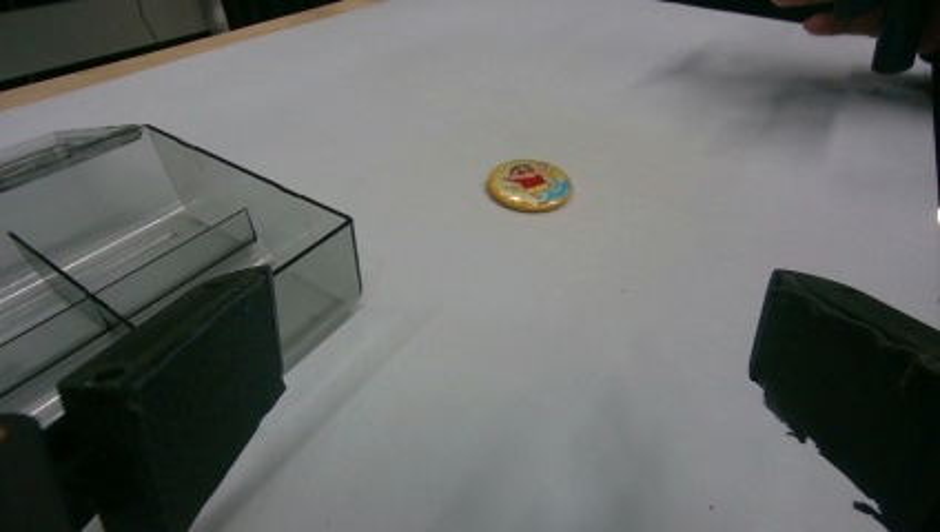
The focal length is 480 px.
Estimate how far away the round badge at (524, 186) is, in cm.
25.2
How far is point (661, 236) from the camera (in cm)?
23.1
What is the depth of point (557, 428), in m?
0.156
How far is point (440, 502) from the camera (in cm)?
13.7
